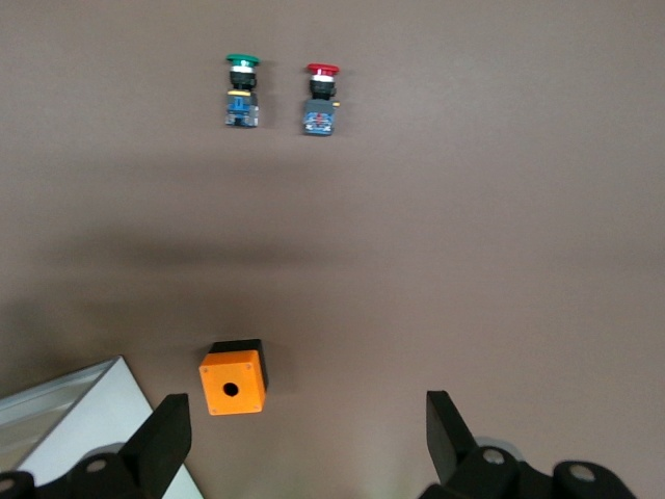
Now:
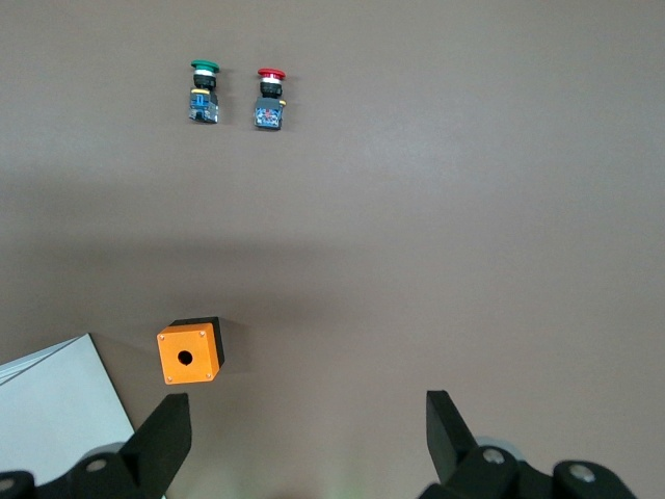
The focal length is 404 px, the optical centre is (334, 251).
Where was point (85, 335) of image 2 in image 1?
[119, 359]
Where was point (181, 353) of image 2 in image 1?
[226, 385]
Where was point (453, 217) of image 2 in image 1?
[525, 234]
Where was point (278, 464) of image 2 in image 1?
[325, 480]
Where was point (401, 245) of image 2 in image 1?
[465, 264]
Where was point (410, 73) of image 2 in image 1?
[488, 66]
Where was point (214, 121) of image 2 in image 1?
[254, 125]
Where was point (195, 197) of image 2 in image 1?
[234, 211]
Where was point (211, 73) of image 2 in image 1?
[250, 69]
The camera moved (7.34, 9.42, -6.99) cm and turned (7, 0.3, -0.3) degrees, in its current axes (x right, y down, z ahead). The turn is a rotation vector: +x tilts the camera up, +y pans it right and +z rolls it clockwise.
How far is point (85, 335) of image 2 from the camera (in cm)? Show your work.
Same point in image 1: (119, 359)
Lens distortion: small
Without the rotation = (119, 359) rotated by (-7, -0.3, 0.3) degrees = (107, 413)
Disparity in y = 413 − 335 = 78 px
Pixels from centre = 413 − 251 = 162 px
Depth = (focal length × move down − pixels from centre × move ahead) / disparity = (404 × 9.42 − 162 × (-6.99)) / 78 = (3805.68 − (-1132.38)) / 78 = 4938.06 / 78 = 63.3 cm
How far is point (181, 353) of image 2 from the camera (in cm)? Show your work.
Same point in image 1: (226, 385)
Lens distortion: small
Without the rotation = (226, 385) rotated by (-7, -0.3, 0.3) degrees = (217, 442)
Disparity in y = 442 − 353 = 89 px
Pixels from centre = 442 − 251 = 191 px
Depth = (focal length × move down − pixels from centre × move ahead) / disparity = (404 × 9.42 − 191 × (-6.99)) / 89 = (3805.68 − (-1335.09)) / 89 = 5140.77 / 89 = 57.8 cm
